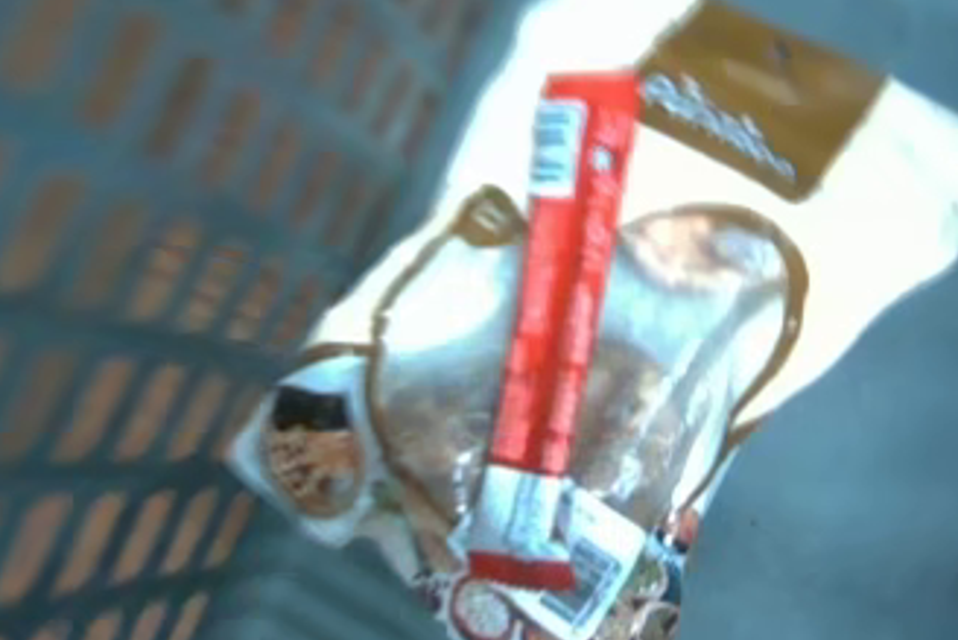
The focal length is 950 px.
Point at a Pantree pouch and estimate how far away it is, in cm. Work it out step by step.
Location: (813, 182)
Opposite edges: (421, 595), (806, 41)
Apparent size = sqrt((806 - 421)**2 + (595 - 41)**2) = 675 px
Real size ~ 21.0 cm
Depth = focal length * real size / apparent size = 950 * 21.0 / 675 = 29.6 cm
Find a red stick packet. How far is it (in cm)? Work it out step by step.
Location: (585, 106)
Opposite edges: (517, 586), (587, 74)
Apparent size = sqrt((587 - 517)**2 + (586 - 74)**2) = 517 px
Real size ~ 15.9 cm
Depth = focal length * real size / apparent size = 950 * 15.9 / 517 = 29.2 cm
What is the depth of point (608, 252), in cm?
29.0
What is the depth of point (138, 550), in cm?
26.3
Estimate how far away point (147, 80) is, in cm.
20.7
